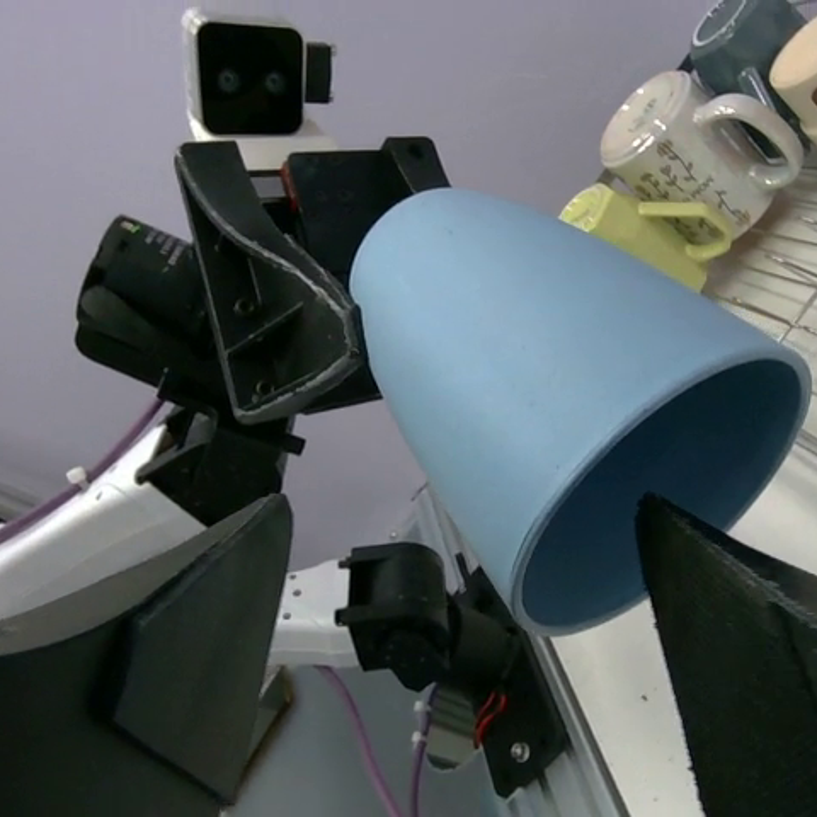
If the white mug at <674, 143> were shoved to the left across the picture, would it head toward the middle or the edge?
the middle
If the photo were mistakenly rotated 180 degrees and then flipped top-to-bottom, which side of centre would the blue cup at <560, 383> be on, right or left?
left
